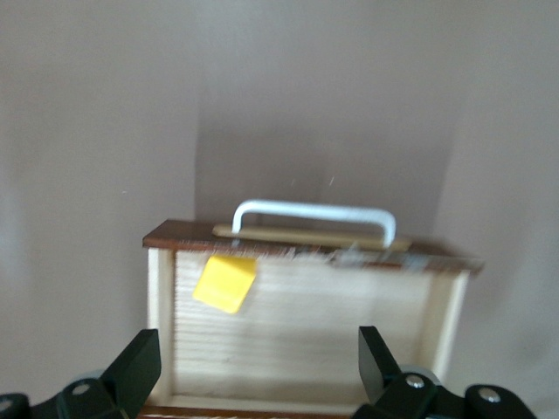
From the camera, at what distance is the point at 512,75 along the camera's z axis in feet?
1.415

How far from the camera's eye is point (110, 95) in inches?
17.09

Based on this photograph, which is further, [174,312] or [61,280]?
[61,280]

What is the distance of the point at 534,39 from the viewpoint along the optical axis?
0.419m

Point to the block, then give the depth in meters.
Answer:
(225,282), 0.339 meters

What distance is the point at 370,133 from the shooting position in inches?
17.94

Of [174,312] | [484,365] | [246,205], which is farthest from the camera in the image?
[484,365]

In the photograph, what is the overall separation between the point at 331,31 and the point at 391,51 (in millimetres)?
81

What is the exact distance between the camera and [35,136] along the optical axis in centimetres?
44.6

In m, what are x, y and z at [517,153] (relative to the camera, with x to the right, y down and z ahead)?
(0.326, -0.080, 0.462)

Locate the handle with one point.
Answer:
(314, 214)

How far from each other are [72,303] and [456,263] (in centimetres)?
53.0

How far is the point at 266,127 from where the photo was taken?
0.450 meters

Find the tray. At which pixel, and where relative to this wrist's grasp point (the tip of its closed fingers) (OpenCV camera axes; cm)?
(307, 340), offset (4.3, 10.5, 26.2)

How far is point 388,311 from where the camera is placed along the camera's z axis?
1.365 feet

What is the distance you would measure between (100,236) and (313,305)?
316mm

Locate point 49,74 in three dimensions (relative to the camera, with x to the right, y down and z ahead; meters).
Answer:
(-0.295, -0.173, 0.425)

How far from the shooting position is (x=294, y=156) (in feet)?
1.517

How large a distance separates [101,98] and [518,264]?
2.082 feet
